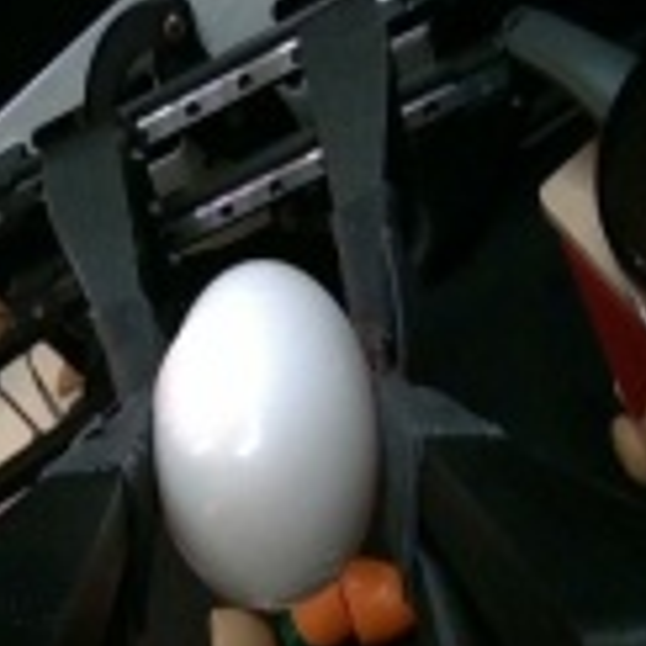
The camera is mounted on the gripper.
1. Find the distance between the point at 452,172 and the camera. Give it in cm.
The camera is 51.4 cm from the point at 452,172.
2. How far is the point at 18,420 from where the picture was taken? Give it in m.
0.735 m.
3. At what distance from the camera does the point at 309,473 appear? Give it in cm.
The camera is 11.9 cm from the point at 309,473.
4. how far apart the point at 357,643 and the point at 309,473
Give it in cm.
They're about 30.5 cm apart.
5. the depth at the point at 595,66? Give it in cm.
That's 31.8 cm.
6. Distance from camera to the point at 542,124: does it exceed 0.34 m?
yes
